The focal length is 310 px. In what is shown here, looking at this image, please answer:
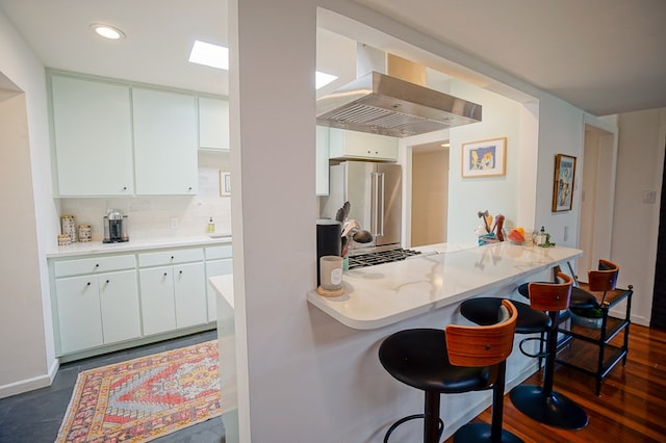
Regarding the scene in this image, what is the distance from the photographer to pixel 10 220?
2098mm

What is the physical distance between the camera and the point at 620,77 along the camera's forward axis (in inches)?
86.9

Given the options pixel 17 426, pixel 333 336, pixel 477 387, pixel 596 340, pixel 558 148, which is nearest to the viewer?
pixel 477 387

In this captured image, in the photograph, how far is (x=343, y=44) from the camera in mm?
2125

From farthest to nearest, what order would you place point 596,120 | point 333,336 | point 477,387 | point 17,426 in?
point 596,120
point 17,426
point 333,336
point 477,387

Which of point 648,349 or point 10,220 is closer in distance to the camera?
point 10,220

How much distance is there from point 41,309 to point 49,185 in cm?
101

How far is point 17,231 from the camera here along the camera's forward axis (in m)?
2.12

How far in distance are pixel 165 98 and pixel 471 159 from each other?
3010 millimetres

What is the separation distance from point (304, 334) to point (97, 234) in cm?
288

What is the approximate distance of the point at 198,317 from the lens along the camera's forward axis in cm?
307

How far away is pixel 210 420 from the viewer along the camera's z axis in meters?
1.93

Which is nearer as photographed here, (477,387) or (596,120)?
(477,387)

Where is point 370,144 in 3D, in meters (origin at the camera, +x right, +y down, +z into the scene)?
(0.48, -0.99, 3.91)

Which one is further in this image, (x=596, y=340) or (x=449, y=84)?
(x=449, y=84)

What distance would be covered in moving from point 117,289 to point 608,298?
404cm

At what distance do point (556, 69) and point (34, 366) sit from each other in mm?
4209

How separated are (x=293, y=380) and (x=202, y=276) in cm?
219

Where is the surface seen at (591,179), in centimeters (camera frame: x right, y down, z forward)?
(333, -54, 397)

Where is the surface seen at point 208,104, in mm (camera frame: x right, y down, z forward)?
(-1313, -1236, 3248)

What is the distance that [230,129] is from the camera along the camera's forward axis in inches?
46.3

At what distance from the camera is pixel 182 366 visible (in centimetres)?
251

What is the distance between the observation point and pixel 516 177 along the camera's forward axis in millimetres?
2617
